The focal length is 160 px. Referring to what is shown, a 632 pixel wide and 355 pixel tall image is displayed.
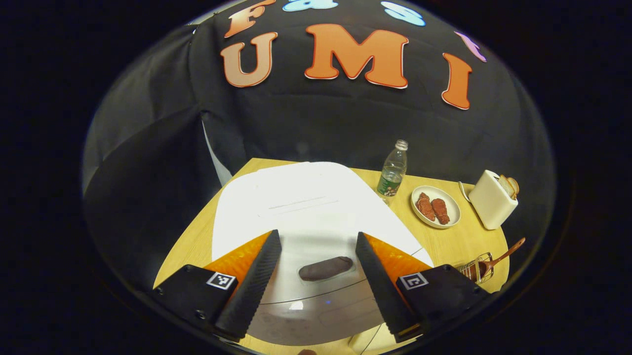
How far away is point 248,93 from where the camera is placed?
0.54 m

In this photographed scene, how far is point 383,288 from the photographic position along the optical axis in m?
0.07

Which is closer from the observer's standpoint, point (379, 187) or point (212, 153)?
point (379, 187)

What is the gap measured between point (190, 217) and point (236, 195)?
2.509ft

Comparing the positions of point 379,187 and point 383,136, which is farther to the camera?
point 383,136

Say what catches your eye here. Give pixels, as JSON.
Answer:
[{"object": "white rice cooker", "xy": [306, 207]}, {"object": "dark release button", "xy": [326, 268]}]

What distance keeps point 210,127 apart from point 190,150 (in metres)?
0.19

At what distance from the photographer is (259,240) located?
13.2cm

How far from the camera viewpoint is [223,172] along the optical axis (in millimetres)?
902

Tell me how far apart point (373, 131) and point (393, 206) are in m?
0.31

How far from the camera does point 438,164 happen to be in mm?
520

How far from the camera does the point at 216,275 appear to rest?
6.5cm

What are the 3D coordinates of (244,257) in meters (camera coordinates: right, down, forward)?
(-0.056, 0.069, 0.100)

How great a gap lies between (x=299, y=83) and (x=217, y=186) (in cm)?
85.7

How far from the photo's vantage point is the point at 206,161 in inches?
30.00

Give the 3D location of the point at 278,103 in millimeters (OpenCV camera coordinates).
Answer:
(-144, -339, 540)

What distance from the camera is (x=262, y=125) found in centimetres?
63.9

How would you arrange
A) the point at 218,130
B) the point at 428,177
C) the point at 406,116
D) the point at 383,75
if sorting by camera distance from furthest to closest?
1. the point at 218,130
2. the point at 428,177
3. the point at 406,116
4. the point at 383,75
